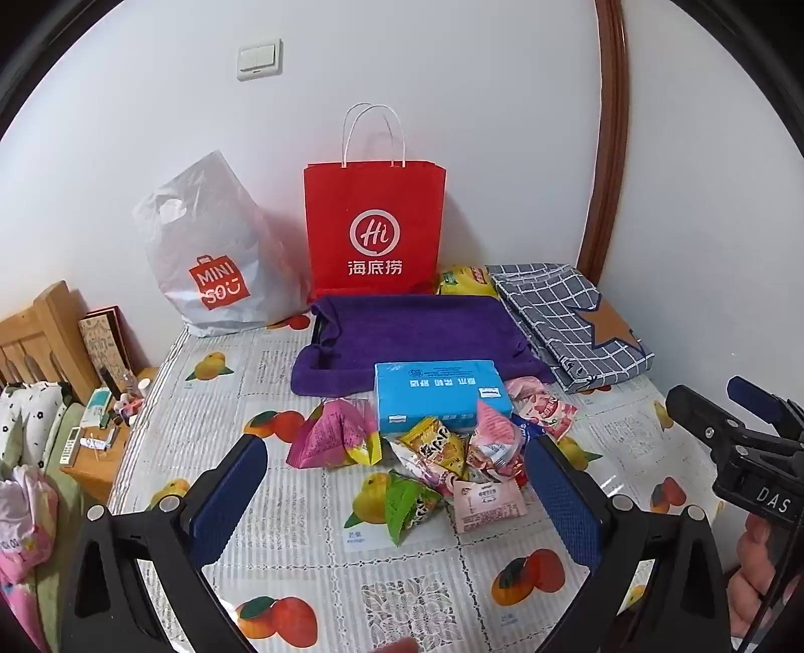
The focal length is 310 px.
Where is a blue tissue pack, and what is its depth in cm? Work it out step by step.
Pixel: (445, 391)
Opposite edges: (376, 399), (507, 394)
Apparent size = sqrt((507 - 376)**2 + (399 - 394)**2) = 131 px
True size ~ 15.2 cm
Distance = focal length * true size / apparent size = 310 * 15.2 / 131 = 36.0 cm
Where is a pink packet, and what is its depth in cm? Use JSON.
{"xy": [481, 504], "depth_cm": 27.0}
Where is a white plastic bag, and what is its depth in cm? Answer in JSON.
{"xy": [219, 263], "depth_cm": 42.4}
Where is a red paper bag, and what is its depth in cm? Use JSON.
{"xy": [372, 214], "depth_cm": 47.5}
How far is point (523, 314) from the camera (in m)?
0.505
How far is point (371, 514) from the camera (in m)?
0.281
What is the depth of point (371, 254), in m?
0.520
